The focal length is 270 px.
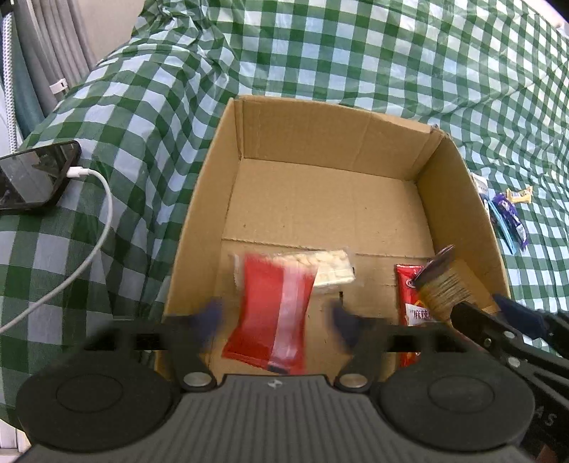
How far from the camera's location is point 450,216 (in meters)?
0.26

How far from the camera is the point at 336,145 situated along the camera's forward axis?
0.32m

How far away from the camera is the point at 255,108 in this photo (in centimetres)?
27.6

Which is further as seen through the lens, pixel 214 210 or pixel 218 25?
pixel 218 25

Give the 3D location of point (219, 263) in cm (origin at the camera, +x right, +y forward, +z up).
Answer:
(-5.9, 26.7, -2.6)

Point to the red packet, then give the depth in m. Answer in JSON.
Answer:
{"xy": [274, 313], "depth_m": 0.142}

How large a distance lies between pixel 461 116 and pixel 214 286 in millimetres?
575

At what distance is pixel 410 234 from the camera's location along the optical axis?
30.0cm

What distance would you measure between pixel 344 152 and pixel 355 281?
6.48 inches

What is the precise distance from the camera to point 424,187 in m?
0.32

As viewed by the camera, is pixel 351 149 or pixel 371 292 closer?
pixel 371 292

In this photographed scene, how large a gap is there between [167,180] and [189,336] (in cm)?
30.0

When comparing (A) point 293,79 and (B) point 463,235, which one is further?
(A) point 293,79

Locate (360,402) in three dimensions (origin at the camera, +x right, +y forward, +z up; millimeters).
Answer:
(19, 50, -38)

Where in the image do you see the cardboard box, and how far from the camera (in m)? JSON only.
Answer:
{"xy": [213, 199], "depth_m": 0.240}

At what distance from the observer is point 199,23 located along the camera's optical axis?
359 mm

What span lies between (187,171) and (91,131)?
173 mm

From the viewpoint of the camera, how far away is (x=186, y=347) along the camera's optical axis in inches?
2.88

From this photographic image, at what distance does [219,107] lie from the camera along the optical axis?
16.83 inches
